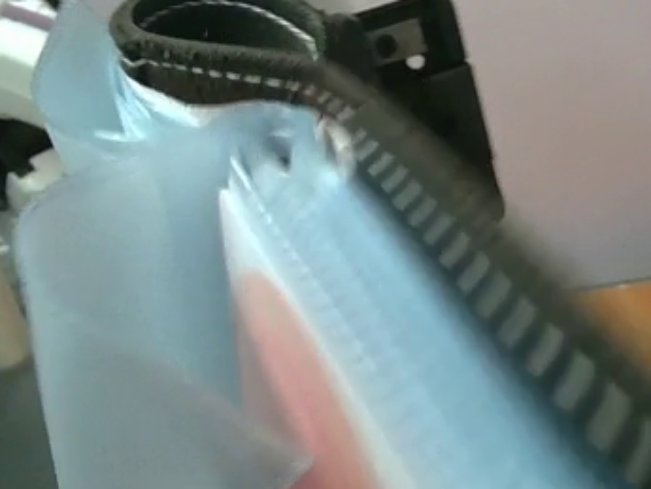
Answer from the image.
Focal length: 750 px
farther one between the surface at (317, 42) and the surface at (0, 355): the surface at (0, 355)
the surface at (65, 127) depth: 9.5 cm
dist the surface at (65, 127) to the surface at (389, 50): 11.3 cm
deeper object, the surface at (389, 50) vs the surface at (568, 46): the surface at (568, 46)
